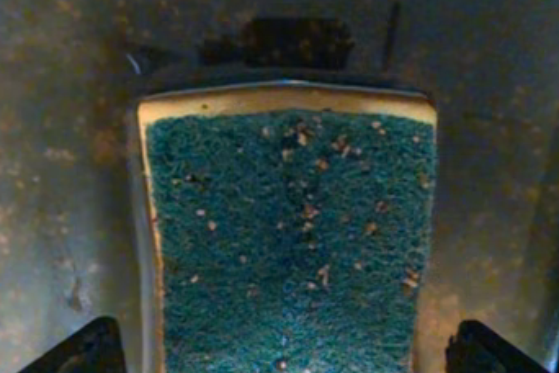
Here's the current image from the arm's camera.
To line the gripper up with the sponge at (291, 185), it should move 2 millimetres right and 31 millimetres up.
